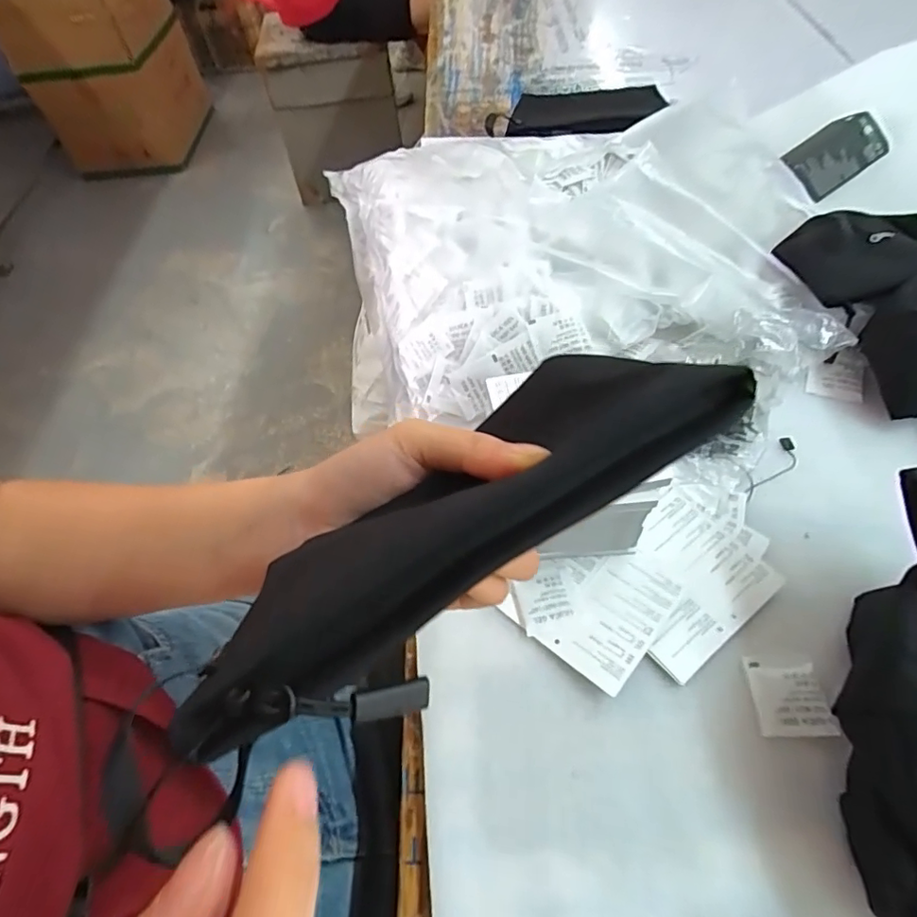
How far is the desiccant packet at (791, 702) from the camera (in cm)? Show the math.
Edges: (743, 659), (840, 736)
True size ≈ 7.1 cm
Size in pixels = sqrt((840 - 743)^2 + (736 - 659)^2) = 124 px
Focal length ≈ 540 px
Depth = focal length * true size / size in pixels = 540 * 7.1 / 124 = 30.9 cm
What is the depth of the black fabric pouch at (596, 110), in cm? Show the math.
Edges: (509, 117), (667, 106)
True size ≈ 18.5 cm
Size in pixels = sqrt((667 - 509)^2 + (117 - 106)^2) = 158 px
Depth = focal length * true size / size in pixels = 540 * 18.5 / 158 = 63.2 cm
